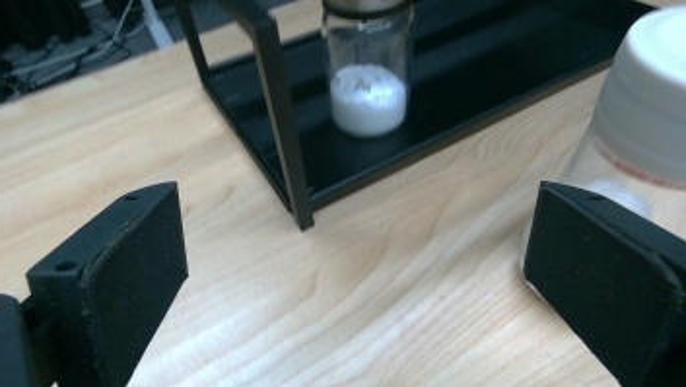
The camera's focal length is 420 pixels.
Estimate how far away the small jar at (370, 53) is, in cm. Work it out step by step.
Actual span ≈ 5.2 cm
Edges: (329, 53), (411, 53)
Apparent span = 411 - 329 = 82 px
Distance from the camera = focal length · actual span / apparent span = 420 · 5.2 / 82 = 26.6 cm
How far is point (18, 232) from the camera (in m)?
0.274
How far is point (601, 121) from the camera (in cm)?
14.4
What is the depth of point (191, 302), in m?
0.224
